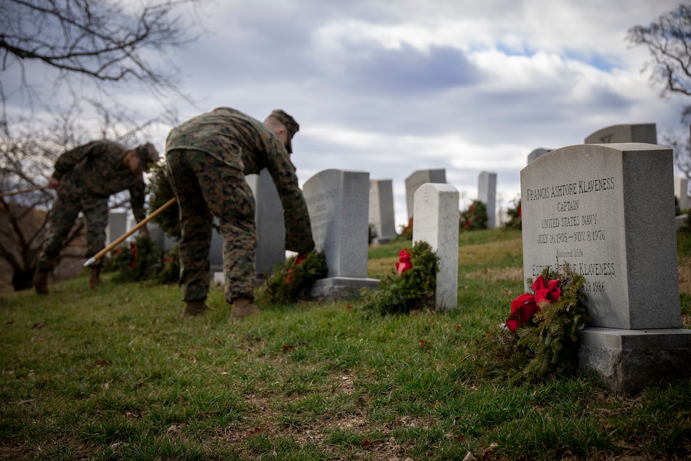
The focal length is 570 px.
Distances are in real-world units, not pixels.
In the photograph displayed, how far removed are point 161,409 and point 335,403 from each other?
1.15 meters

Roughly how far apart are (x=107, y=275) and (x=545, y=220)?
12704 mm

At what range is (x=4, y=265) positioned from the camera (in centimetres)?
2261

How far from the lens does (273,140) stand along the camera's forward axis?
6.59 meters

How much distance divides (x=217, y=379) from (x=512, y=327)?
2215 millimetres

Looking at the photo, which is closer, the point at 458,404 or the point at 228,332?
the point at 458,404

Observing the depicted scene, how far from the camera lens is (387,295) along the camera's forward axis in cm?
541

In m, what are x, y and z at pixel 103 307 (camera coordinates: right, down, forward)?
(-3.65, 1.15, 8.58)

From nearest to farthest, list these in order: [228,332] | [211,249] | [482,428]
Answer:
[482,428], [228,332], [211,249]

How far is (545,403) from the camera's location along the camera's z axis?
3.25 metres

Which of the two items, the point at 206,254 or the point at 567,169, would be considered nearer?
the point at 567,169

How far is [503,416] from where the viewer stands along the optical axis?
312cm

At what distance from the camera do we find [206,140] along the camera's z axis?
5996 mm

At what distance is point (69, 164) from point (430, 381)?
30.6ft

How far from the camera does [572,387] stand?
3.30 metres

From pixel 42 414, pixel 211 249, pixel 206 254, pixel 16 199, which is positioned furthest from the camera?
pixel 16 199

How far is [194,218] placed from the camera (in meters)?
6.68

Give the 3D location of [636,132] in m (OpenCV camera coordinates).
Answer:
(5.30, -1.79, 10.38)

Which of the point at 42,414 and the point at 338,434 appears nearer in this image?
the point at 338,434

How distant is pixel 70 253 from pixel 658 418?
18.7 m

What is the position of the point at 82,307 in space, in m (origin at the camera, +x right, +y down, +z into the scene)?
(-4.04, 1.18, 8.75)

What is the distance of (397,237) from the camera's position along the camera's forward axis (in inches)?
642

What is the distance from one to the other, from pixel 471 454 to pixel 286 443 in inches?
41.4
